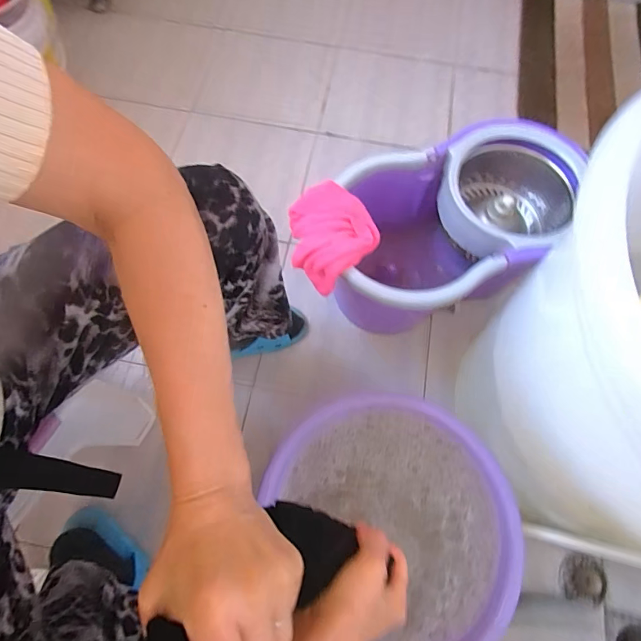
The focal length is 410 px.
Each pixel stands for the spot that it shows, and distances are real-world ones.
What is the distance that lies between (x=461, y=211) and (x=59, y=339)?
0.54m

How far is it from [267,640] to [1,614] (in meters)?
0.26

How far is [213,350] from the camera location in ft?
0.82

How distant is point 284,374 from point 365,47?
886mm

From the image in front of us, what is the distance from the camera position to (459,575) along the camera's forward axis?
0.54 metres

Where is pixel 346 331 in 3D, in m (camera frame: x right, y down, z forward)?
(0.050, 0.021, 0.781)

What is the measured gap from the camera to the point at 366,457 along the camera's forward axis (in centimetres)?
60.4

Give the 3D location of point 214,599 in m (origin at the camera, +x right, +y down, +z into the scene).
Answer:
(-0.054, 0.141, 0.207)

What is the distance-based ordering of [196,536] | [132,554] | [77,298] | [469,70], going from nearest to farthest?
[196,536], [77,298], [132,554], [469,70]

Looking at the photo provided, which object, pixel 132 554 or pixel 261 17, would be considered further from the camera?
pixel 261 17

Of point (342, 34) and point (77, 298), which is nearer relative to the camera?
point (77, 298)

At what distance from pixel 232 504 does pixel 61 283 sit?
22.3 centimetres

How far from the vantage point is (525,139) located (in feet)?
2.19

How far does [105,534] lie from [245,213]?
544 mm

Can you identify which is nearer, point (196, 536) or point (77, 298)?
point (196, 536)

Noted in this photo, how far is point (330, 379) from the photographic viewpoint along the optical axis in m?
0.74

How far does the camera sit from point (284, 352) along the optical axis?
763 mm

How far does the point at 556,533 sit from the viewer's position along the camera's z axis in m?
0.61

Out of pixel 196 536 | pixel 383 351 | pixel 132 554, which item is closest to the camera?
pixel 196 536

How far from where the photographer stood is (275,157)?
0.97 metres

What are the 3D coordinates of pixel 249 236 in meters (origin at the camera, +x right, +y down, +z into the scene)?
(-0.056, -0.066, 0.323)

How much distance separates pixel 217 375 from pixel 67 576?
0.41 meters

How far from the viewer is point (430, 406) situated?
1.994 feet
